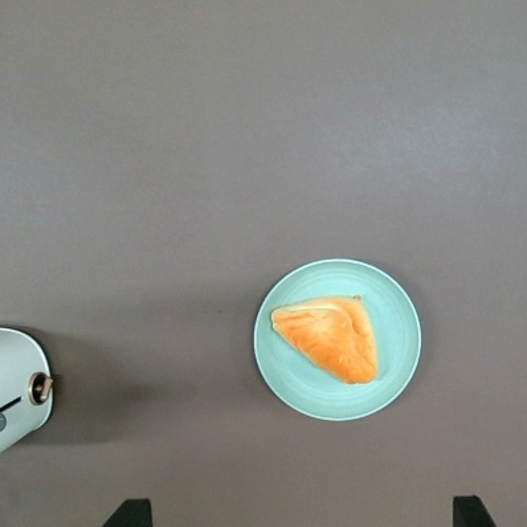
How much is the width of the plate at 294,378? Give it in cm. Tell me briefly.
roughly 20.0 centimetres
